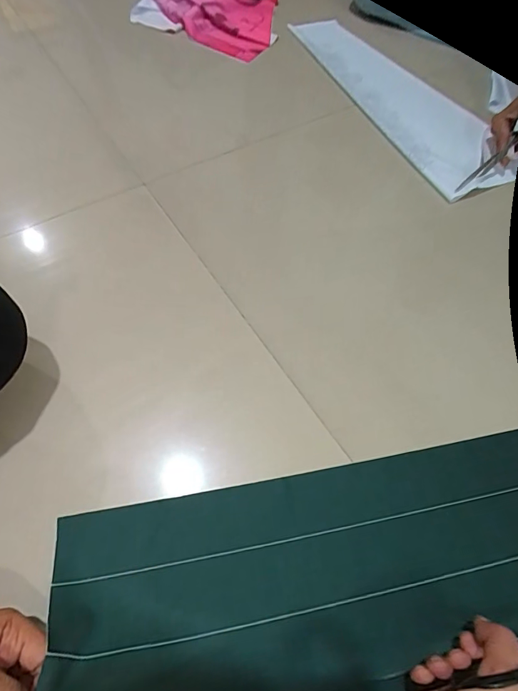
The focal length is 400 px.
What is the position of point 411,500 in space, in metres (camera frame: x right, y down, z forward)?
(0.159, 0.161, 0.420)

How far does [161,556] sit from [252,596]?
94 millimetres

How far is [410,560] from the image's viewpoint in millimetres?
393

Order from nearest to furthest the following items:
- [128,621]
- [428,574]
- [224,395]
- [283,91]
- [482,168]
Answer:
[128,621] < [428,574] < [224,395] < [482,168] < [283,91]

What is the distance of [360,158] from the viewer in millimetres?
692

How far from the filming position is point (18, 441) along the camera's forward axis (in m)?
0.431

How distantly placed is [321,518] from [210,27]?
0.935 metres

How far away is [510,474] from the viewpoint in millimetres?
435

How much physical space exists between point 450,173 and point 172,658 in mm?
729

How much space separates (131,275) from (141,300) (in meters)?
0.046

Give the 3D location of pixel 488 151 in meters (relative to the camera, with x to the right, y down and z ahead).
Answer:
(0.401, -0.339, 0.703)

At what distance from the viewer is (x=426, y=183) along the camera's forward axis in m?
0.649

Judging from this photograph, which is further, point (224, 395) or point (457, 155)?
point (457, 155)

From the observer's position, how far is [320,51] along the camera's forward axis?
802 mm

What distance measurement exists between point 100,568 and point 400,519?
29.6 centimetres

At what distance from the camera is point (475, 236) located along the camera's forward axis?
3.566 ft

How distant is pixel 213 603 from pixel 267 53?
0.952m

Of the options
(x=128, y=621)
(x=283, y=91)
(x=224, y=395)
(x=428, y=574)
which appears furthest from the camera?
(x=283, y=91)

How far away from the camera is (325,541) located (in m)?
0.401

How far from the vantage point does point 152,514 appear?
40.6cm

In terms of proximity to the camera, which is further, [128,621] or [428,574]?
[428,574]

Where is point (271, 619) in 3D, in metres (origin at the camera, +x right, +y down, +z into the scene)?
(0.011, 0.249, 0.367)

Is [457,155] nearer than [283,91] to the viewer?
Yes
